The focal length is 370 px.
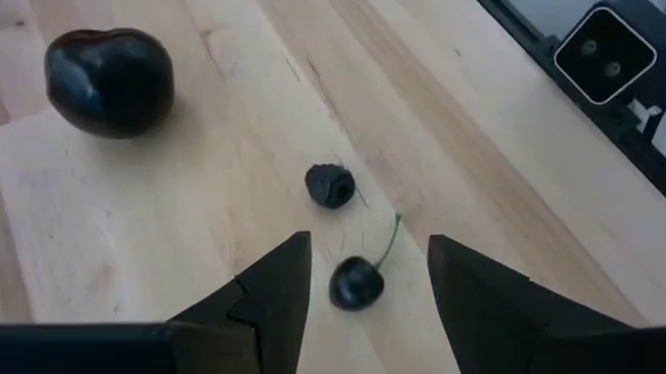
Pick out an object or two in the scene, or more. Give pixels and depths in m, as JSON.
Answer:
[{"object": "cherry", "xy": [357, 283], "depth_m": 0.163}, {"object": "blackberry", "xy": [329, 186], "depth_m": 0.182}]

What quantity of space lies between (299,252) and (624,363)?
0.064 m

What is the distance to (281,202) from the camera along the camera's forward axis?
197 mm

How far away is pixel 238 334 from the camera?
52 millimetres

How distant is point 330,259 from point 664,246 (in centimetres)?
17.9

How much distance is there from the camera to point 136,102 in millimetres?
177

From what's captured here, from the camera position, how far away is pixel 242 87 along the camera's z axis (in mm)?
226

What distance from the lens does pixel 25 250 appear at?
0.183 metres

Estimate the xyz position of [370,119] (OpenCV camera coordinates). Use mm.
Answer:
(22, -40, 220)

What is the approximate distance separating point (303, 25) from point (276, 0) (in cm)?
3.0

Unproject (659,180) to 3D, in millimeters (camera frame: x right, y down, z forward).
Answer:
(190, -4, 210)

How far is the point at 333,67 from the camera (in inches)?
9.21

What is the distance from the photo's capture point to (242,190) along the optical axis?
0.199 meters

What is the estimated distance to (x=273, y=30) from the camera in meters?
0.245

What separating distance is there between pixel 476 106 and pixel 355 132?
0.078 metres

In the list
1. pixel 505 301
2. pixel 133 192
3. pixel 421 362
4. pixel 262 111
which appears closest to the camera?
pixel 505 301

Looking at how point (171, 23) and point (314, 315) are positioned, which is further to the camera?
point (171, 23)
